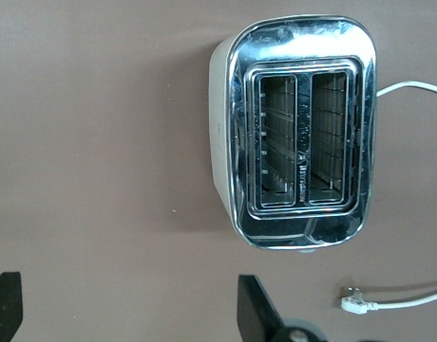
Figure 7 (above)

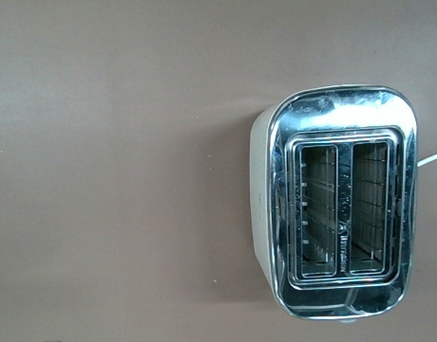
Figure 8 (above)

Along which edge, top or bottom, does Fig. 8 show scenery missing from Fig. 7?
top
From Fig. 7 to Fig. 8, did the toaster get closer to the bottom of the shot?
yes
